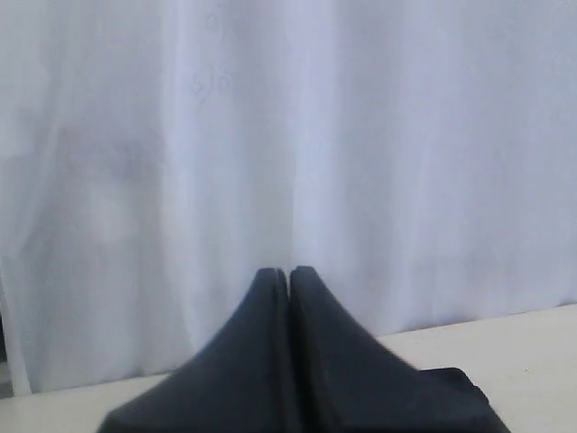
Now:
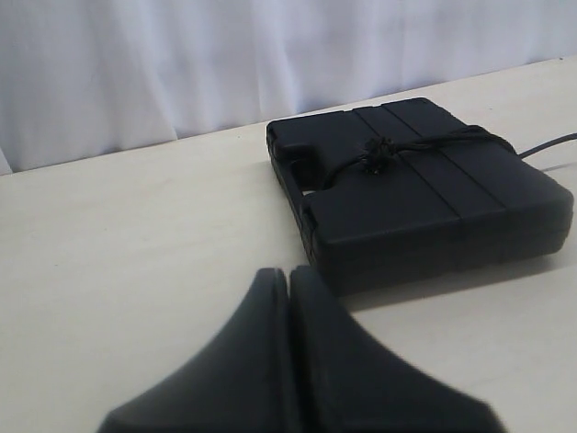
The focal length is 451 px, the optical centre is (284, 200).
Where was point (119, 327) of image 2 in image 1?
out of view
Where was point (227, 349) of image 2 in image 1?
on the gripper
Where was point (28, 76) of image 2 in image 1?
[69, 308]
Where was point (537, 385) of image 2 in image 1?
out of view
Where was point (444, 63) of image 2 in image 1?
[475, 303]
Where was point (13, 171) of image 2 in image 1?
[32, 393]
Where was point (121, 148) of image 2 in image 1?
[144, 373]
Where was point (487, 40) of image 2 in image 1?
[518, 284]
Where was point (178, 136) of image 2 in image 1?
hidden
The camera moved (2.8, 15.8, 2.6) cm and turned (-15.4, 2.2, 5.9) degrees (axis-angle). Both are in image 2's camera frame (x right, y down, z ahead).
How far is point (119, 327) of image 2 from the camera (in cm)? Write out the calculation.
In image 1: out of view, so can't triangulate
Depth by eye ≈ 36.3 cm
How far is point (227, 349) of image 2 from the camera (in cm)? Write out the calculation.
In image 1: it moves with the camera, so can't triangulate
Depth by eye ≈ 8.0 cm
